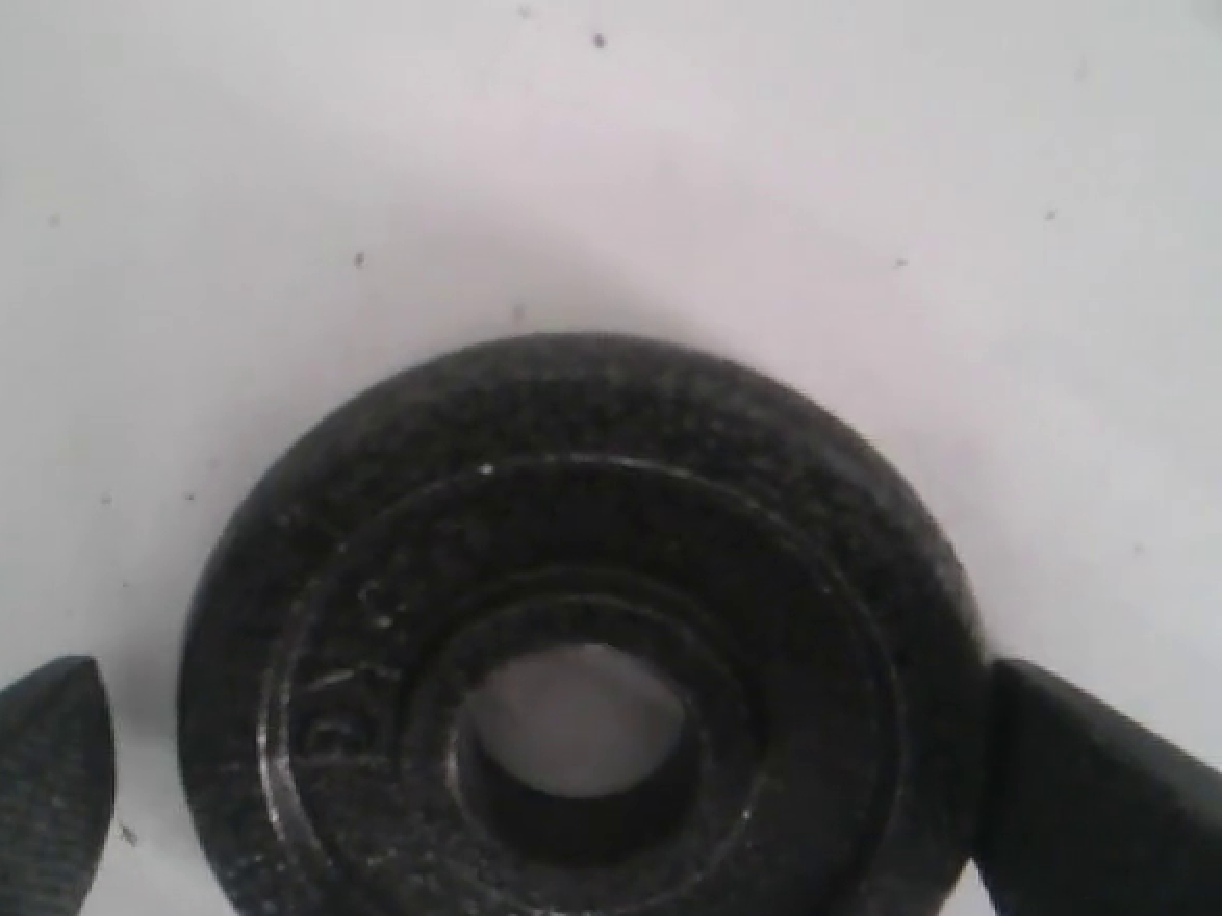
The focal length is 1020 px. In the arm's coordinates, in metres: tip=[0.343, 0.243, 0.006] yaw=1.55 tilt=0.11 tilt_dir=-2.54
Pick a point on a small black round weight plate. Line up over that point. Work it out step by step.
Small black round weight plate: pixel (521, 498)
Spot straight below the gripper: (548, 721)
Gap right in the image ≈ -0.003 m
Gap up in the image ≈ 0.030 m
Image right, in the arm's axes = (cos(yaw), sin(yaw)) = (cos(1.55), sin(1.55)) = (0.021, 1.000)
Image up, in the arm's axes = (-sin(yaw), cos(yaw)) = (-1.000, 0.021)
Move = gap right × image right + gap up × image up = -0.003 × (0.021, 1.000) + 0.030 × (-1.000, 0.021) = (-0.030, -0.002) m
Goal = tip + move = (0.343, 0.243) + (-0.030, -0.002) = (0.313, 0.241) m
Length of the move = √((-0.030)² + (-0.002)²) = 0.030 m
Lined up before the move (within 0.02 m)? 0.030 ≥ 0.02, so no
